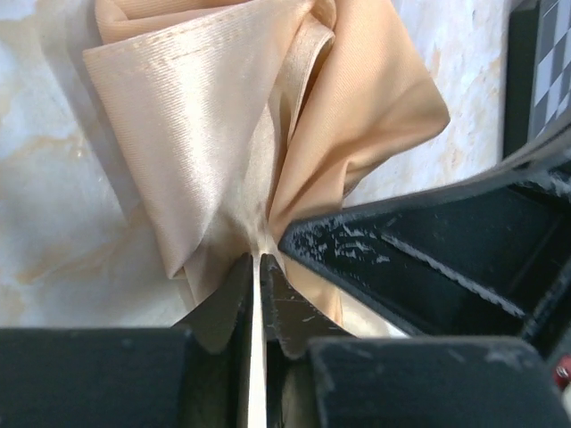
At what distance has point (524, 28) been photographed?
0.30 meters

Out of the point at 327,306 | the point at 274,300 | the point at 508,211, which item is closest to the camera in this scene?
the point at 274,300

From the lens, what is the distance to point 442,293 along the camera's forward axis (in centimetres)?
13.2

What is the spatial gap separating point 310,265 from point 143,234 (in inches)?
2.32

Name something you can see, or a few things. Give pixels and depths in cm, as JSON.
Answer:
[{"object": "checkerboard", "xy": [568, 53], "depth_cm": 37.2}]

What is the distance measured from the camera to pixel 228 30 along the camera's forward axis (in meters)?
0.10

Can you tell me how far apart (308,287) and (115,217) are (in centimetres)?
8.6

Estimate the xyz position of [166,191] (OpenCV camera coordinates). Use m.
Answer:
(-0.035, -0.007, 0.109)

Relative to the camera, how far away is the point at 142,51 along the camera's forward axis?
0.296 ft

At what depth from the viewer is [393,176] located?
23.0 cm

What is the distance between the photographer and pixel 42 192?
9.5cm

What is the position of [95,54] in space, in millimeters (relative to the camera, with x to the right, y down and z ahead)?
(-45, -38, 89)

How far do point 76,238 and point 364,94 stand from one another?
10.8 cm

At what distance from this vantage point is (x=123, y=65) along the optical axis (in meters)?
0.09

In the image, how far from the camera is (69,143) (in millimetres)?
97

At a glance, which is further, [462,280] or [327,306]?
[327,306]

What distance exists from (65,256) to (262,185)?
71mm

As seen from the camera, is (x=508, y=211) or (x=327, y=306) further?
(x=327, y=306)
